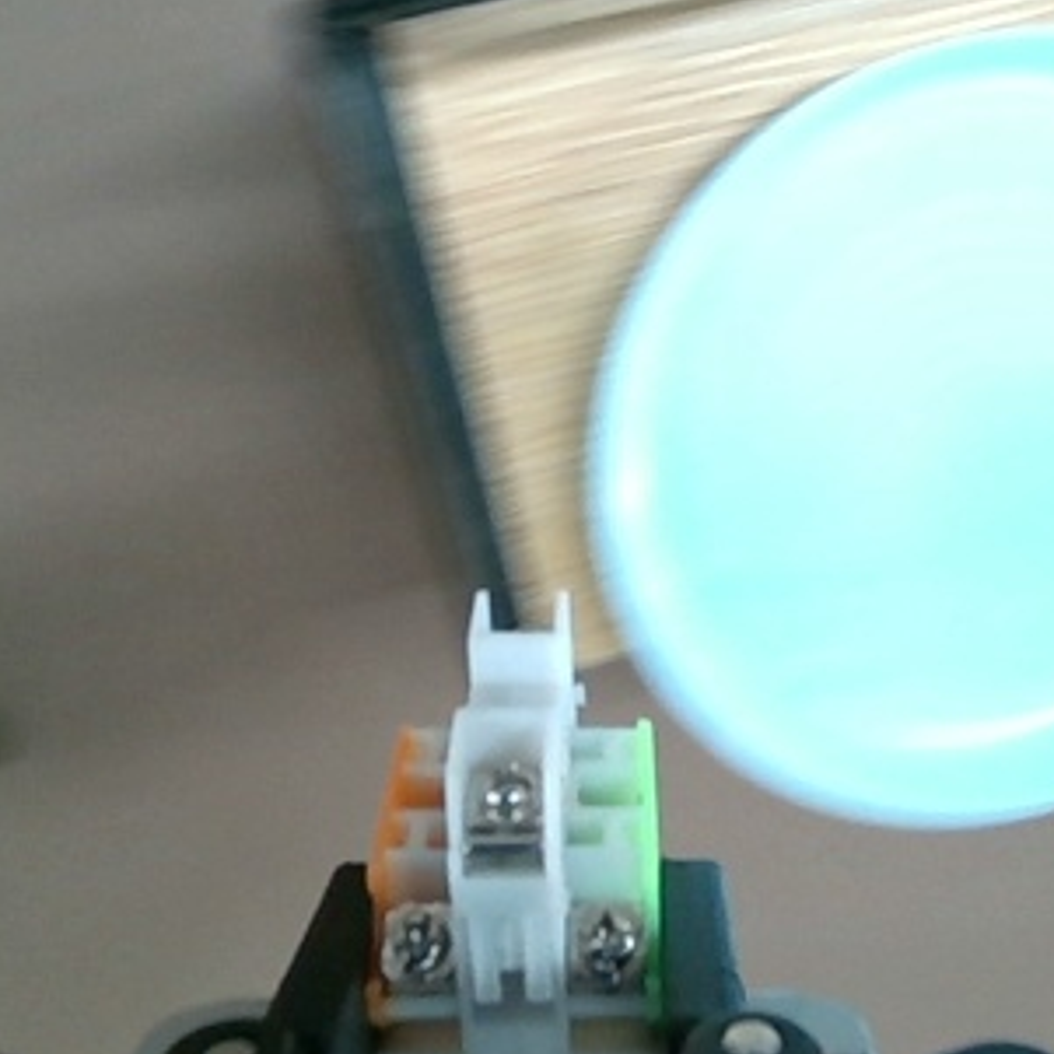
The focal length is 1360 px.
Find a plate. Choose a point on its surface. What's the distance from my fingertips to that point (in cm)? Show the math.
Where the fingertips would meet: at (528, 941), depth ≈ 16.4 cm
Plate: at (996, 393), depth ≈ 31.5 cm
Ahead = object depth − fingertip depth = 31.5 − 16.4 = 15.1 cm
Right of the fingertips ≈ 9.9 cm
Down from the fingertips ≈ -7.0 cm
Distance = √(ahead² + right² + down²) = √(15.1² + 9.9² + (-7.0)²) = 19.4 cm
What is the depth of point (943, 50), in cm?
28.6
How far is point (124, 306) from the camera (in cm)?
44.4
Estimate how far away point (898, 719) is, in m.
0.336
